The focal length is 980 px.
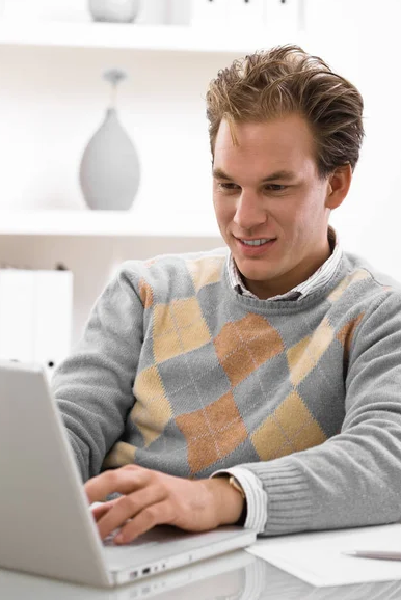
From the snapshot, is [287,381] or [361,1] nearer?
[287,381]

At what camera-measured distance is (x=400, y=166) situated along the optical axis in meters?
2.79

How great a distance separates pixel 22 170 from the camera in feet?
8.97

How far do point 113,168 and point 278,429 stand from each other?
137cm

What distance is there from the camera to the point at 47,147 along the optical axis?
8.97 feet

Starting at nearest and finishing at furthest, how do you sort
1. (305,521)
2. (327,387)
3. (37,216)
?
(305,521) → (327,387) → (37,216)

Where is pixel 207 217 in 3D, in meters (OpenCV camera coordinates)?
(0.02, -0.22, 2.64)

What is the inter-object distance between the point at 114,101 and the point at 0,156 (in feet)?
1.16

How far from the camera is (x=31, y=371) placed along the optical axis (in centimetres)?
79

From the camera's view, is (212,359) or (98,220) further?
(98,220)

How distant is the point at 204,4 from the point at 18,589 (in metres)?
1.99

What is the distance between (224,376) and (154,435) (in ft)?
0.45

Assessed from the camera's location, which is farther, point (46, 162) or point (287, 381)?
point (46, 162)

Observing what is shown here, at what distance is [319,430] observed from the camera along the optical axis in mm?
1387

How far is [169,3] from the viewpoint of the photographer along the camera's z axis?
274 centimetres

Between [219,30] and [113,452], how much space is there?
1458 mm

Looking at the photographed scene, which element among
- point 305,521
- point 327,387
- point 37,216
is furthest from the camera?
point 37,216

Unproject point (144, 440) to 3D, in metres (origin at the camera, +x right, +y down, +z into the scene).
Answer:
(-0.08, 0.21, 1.47)

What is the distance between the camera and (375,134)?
277 cm

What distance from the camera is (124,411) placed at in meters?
1.51

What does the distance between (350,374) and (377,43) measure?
1.65 m

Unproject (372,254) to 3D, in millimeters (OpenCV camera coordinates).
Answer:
(488, -128, 2783)

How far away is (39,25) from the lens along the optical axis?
101 inches
